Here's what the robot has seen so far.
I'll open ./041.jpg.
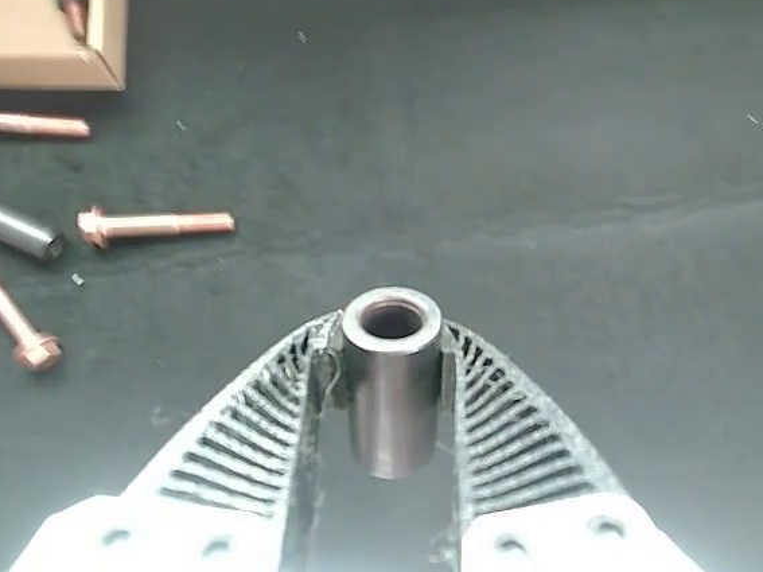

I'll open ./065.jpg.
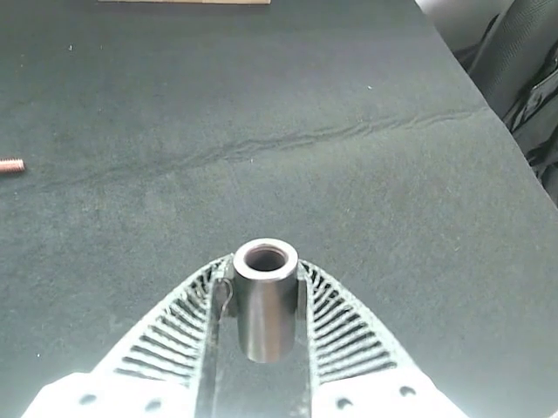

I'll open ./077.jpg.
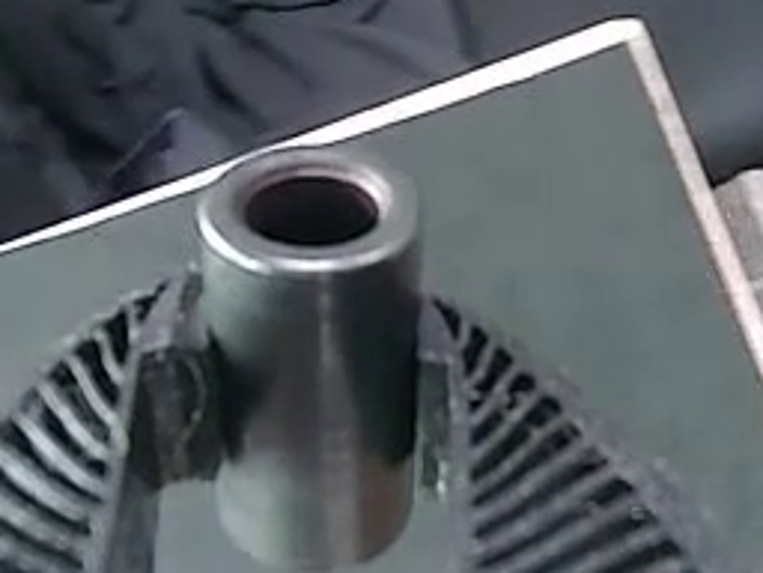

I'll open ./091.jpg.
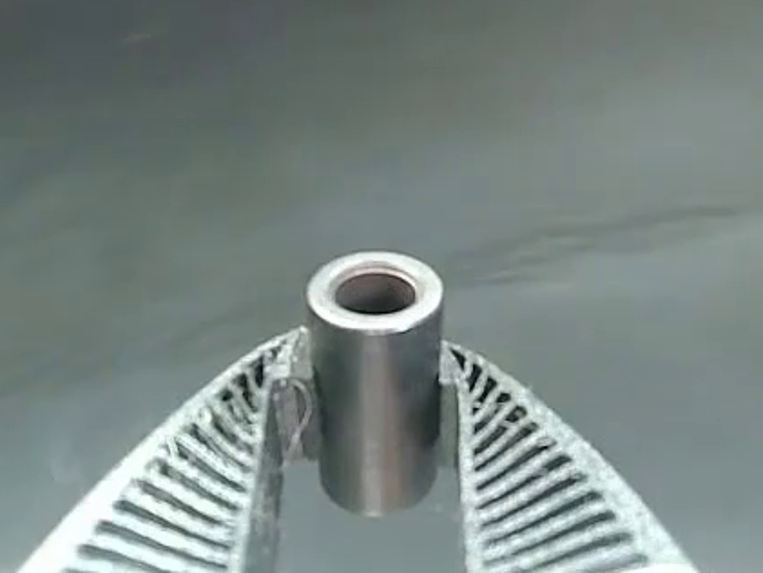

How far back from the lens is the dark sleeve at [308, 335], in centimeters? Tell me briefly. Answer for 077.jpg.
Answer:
I'd say 12.0 cm.
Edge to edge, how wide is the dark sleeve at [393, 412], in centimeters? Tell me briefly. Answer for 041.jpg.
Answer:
2.1 cm
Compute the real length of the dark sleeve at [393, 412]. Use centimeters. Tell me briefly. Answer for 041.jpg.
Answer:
It's about 4.4 cm long.
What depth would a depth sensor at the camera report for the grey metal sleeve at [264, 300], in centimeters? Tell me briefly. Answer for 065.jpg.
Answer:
Estimated at 12.2 cm.
